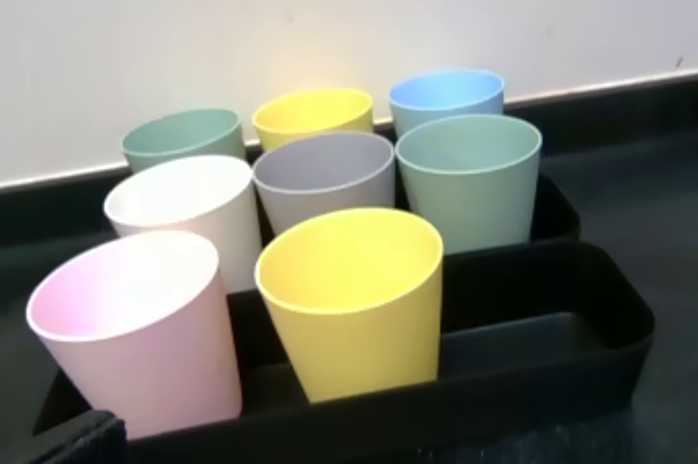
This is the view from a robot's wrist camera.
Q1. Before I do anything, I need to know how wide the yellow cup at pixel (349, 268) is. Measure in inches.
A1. 2.7in

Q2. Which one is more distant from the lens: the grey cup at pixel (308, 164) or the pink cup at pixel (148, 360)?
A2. The grey cup

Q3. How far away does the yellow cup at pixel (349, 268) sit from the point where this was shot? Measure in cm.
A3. 32.4cm

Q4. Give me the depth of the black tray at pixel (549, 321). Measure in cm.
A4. 36.3cm

